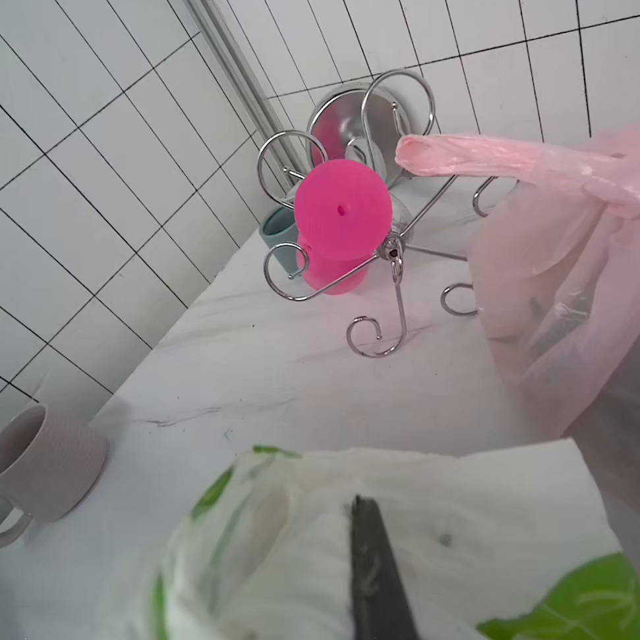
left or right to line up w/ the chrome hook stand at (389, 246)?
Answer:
Pretty sure it's right.
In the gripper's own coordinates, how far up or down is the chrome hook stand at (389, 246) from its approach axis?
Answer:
Go 0.05 m down.
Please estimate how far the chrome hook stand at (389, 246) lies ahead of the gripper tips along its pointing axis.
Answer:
0.27 m along the approach axis.
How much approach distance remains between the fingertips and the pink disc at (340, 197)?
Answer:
Around 0.28 m forward.
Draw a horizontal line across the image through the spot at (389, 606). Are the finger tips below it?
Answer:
No.
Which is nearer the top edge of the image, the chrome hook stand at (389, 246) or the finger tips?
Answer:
The chrome hook stand at (389, 246) is closer to the top edge than the finger tips.
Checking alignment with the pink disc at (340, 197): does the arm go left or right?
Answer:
It's left for the pink disc at (340, 197).
